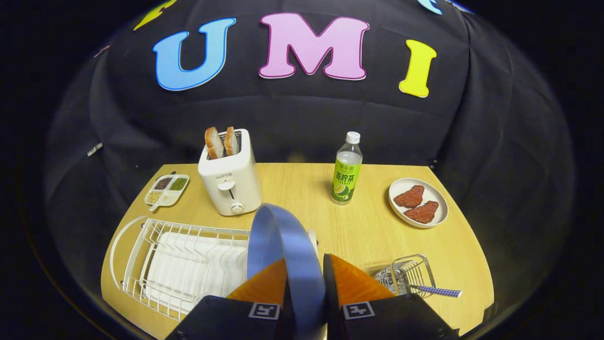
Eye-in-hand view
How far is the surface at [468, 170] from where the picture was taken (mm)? 610 millimetres.
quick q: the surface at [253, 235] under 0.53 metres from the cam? Yes.
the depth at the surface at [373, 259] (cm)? 31.2 centimetres.
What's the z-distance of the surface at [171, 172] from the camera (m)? 0.565 metres.
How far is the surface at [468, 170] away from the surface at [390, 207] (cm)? 60.3 centimetres.
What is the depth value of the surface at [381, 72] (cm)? 48.5 centimetres.
